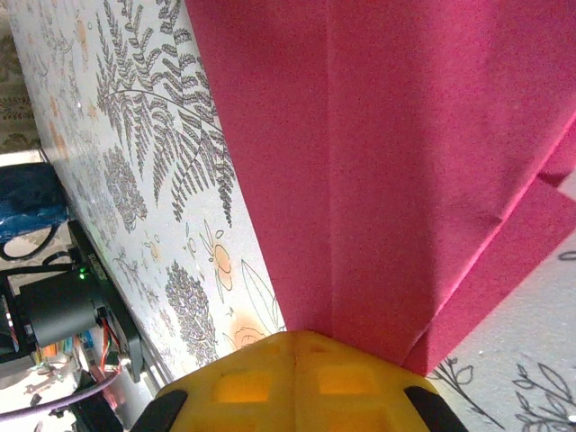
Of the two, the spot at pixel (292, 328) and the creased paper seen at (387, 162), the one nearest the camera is the creased paper seen at (387, 162).
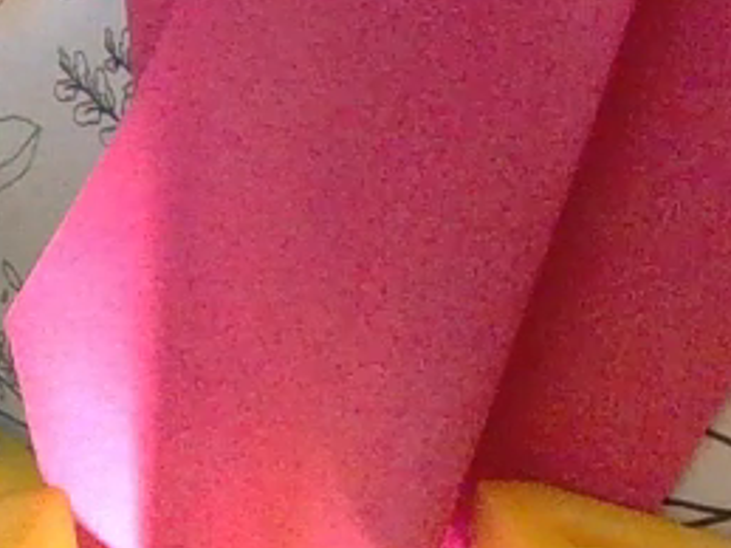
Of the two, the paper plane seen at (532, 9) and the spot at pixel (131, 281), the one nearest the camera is the paper plane seen at (532, 9).
